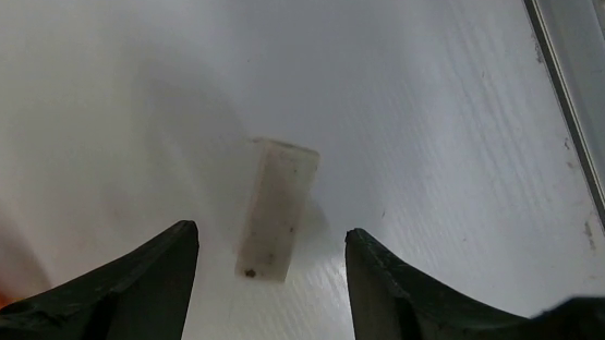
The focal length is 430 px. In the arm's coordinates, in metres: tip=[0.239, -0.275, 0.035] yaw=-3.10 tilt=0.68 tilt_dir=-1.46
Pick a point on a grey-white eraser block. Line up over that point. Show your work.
Grey-white eraser block: at (278, 208)
Spot straight below the gripper: (272, 224)
Error right in the image ≈ 0.002 m
Error up in the image ≈ 0.006 m
Image right, in the arm's axes = (cos(yaw), sin(yaw)) = (cos(-3.10), sin(-3.10)) = (-0.999, -0.042)
Image up, in the arm's axes = (-sin(yaw), cos(yaw)) = (0.042, -0.999)
Move = error right × image right + error up × image up = 0.002 × (-0.999, -0.042) + 0.006 × (0.042, -0.999) = (-0.002, -0.006) m
Goal = tip + move = (0.239, -0.275) + (-0.002, -0.006) = (0.237, -0.281) m
Distance to move = √((-0.002)² + (-0.006)²) = 0.006 m
Lined up before the move (within 0.02 m)? 0.006 < 0.02, so yes
